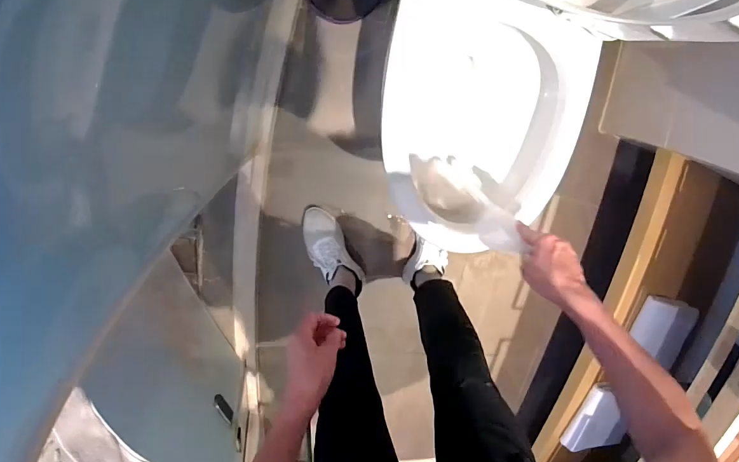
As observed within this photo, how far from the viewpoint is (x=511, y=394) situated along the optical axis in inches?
53.63

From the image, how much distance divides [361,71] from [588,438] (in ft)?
4.29

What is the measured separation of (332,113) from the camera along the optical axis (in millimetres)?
953

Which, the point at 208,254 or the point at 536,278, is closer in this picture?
the point at 536,278

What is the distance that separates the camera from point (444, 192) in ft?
2.33

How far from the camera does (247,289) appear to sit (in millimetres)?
1060

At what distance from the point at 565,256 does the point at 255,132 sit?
757mm

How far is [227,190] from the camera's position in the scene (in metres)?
0.99

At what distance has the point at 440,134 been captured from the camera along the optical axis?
0.79 m

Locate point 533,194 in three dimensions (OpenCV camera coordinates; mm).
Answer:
(293, -69, 656)

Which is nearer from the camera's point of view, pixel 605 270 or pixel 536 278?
pixel 536 278

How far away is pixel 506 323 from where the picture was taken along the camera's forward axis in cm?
123.4

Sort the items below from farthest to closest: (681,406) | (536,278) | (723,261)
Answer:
(723,261)
(536,278)
(681,406)

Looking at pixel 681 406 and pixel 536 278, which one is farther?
pixel 536 278

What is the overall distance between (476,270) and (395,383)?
1.638 ft

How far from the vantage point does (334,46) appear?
87.6cm

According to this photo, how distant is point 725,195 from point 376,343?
1.26 metres

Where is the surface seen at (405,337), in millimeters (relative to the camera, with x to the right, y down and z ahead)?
(115, 354, 1261)

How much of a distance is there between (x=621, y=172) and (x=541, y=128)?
61.2 centimetres

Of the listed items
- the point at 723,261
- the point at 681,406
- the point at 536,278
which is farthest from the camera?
the point at 723,261

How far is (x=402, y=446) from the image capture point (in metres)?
1.32

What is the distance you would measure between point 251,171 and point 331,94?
0.27 metres

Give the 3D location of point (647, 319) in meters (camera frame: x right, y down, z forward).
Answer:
(0.790, 0.248, 0.892)
